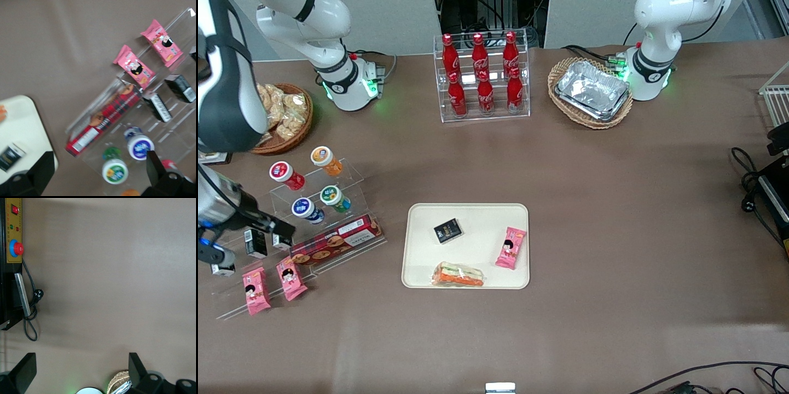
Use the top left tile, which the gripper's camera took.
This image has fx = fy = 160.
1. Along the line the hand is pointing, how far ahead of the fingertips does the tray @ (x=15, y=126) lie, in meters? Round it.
The tray @ (x=15, y=126): 0.32 m.
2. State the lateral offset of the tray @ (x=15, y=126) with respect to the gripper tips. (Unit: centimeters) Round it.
Should be 29 cm to the left.
